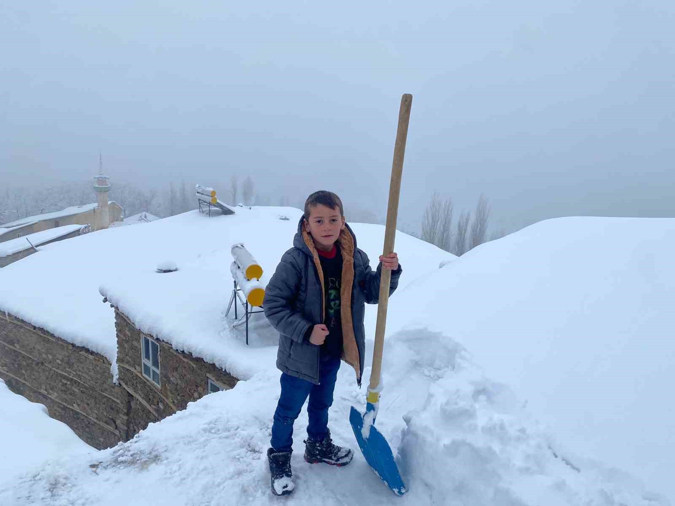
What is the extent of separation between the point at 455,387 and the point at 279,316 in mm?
1393

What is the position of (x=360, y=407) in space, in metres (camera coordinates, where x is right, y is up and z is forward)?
(0.19, -1.30, 3.40)

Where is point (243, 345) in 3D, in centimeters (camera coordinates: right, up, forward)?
(-181, -178, 779)

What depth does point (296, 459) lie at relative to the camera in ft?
9.39

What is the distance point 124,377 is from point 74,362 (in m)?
2.51

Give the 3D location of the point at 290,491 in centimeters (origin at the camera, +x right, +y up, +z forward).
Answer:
(-30, -152, 257)

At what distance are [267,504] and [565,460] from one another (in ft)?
6.00

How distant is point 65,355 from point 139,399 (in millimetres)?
3374

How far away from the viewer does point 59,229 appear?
2548 cm

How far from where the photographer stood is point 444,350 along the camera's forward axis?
135 inches

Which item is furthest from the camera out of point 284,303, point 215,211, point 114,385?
point 215,211

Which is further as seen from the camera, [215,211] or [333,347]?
[215,211]

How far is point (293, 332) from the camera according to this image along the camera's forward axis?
234 centimetres

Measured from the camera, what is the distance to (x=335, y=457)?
2781 mm

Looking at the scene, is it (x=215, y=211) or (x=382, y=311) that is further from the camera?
(x=215, y=211)

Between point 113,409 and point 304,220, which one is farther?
point 113,409

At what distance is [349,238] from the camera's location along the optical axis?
259 centimetres

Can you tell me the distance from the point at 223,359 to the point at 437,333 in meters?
4.83

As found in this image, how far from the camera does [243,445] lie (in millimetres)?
3061

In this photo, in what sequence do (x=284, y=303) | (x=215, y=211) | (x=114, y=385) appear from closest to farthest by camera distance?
(x=284, y=303) < (x=114, y=385) < (x=215, y=211)

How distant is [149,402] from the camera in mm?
9180

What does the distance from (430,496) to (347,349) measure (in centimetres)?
97

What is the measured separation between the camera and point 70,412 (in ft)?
37.6
